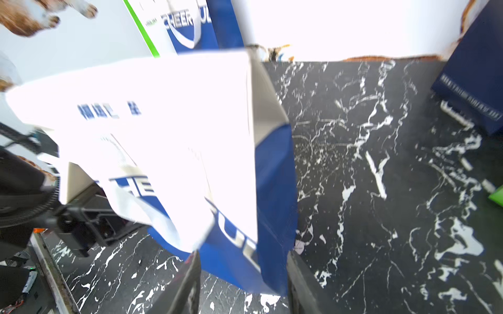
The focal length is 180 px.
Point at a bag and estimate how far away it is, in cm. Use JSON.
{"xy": [198, 29], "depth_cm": 45.2}
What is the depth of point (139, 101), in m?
0.087
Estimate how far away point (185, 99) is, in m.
0.074
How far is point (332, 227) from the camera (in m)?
0.252
